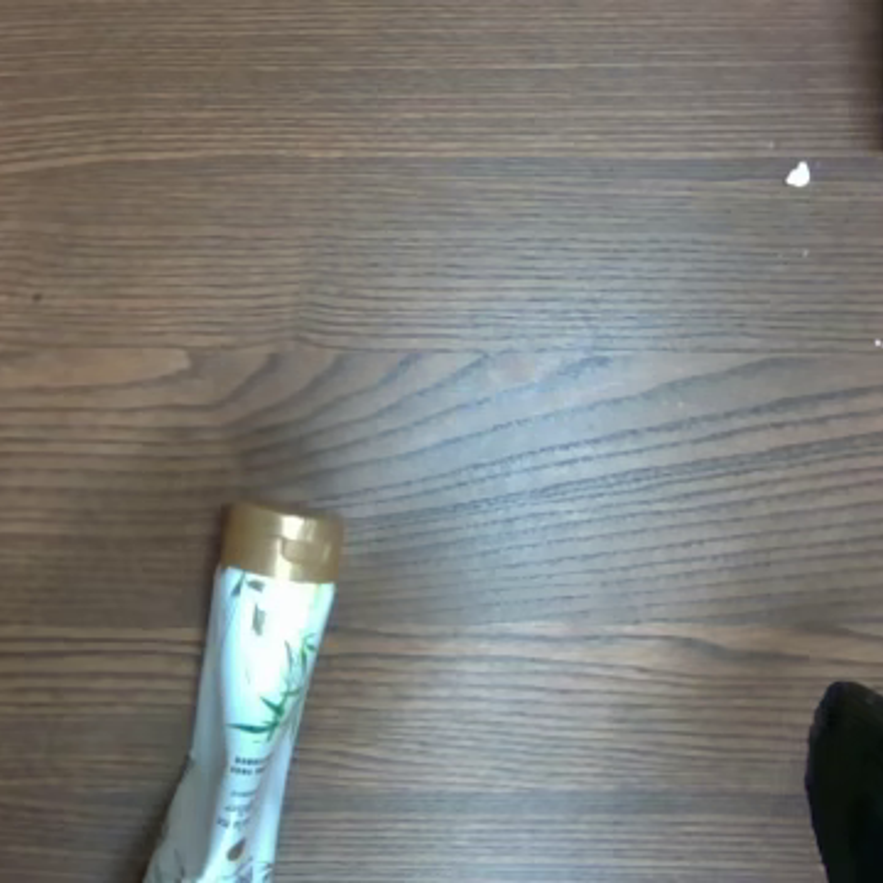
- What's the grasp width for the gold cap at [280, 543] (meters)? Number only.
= 0.027
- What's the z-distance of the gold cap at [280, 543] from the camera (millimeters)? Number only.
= 303
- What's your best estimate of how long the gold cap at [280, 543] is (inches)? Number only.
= 1.8
